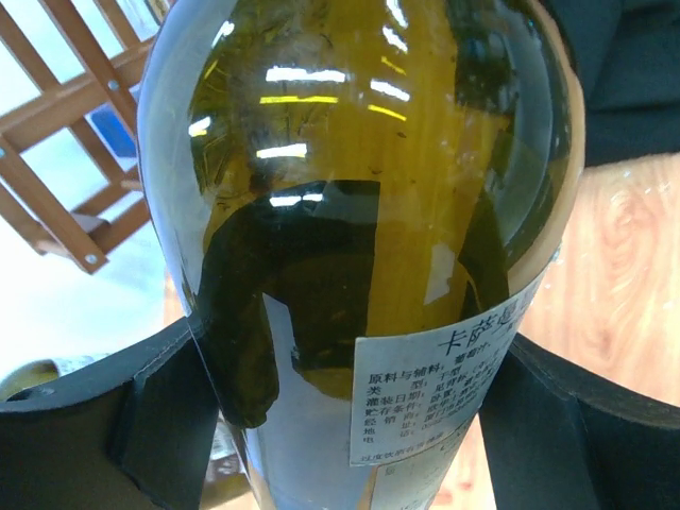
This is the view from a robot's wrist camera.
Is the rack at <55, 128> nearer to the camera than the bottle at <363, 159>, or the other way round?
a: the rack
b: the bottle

b: the bottle

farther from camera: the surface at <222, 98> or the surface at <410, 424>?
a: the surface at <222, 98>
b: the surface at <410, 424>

b: the surface at <410, 424>

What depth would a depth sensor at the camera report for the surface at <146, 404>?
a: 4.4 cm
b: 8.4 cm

b: 8.4 cm

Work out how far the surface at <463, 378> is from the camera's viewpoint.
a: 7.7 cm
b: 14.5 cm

a: 7.7 cm

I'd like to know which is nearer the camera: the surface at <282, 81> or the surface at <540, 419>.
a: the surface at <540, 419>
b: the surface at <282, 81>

b: the surface at <282, 81>

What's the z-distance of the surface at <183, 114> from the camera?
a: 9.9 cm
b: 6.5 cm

b: 6.5 cm

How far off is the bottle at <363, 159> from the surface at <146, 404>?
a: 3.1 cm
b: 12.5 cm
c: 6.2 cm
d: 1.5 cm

c: 6.2 cm

